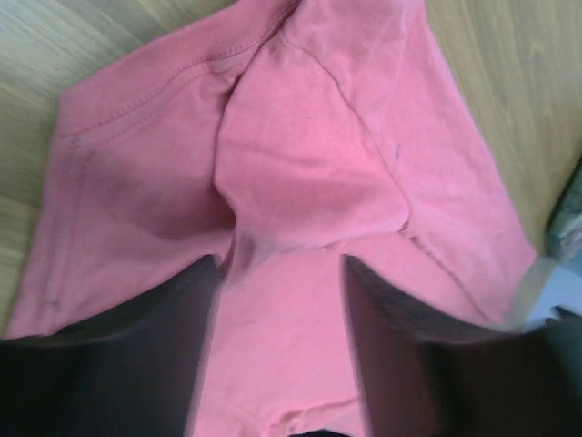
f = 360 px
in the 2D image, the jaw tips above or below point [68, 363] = above
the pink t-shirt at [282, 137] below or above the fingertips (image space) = above
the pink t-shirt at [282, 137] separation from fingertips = 9.3cm
